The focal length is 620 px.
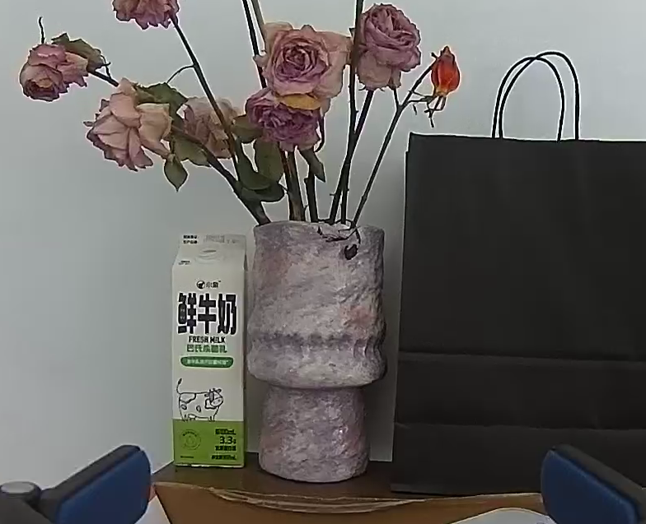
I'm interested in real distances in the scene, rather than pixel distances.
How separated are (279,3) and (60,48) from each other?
28.4 cm

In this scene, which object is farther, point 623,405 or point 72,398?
point 72,398

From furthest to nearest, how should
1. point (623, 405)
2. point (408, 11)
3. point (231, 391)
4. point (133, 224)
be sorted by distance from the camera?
point (133, 224) > point (408, 11) > point (231, 391) > point (623, 405)

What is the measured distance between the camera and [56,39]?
1.780 ft

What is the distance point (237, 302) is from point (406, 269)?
170 millimetres

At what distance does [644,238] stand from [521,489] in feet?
0.833

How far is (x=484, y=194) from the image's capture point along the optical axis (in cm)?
54.8

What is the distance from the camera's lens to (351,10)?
68.3 cm

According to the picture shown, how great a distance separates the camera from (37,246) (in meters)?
0.756

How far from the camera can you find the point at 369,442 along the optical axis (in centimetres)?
61.1

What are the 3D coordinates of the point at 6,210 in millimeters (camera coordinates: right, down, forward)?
(-438, -76, 771)

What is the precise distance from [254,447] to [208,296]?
170 mm

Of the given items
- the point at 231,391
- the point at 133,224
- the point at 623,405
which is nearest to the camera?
the point at 623,405

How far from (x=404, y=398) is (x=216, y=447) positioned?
200mm

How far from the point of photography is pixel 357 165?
653mm

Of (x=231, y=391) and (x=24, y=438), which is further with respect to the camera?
(x=24, y=438)

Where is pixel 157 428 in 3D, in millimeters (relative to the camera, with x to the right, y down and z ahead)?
(-202, 200, 709)

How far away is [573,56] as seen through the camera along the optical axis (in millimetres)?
629

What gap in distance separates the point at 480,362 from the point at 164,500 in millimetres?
311

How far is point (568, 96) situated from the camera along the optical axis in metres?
0.628

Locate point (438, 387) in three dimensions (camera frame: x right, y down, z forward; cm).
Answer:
(10.3, 11.1, 53.4)

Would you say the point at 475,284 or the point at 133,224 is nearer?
the point at 475,284

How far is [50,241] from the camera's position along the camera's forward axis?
752 millimetres
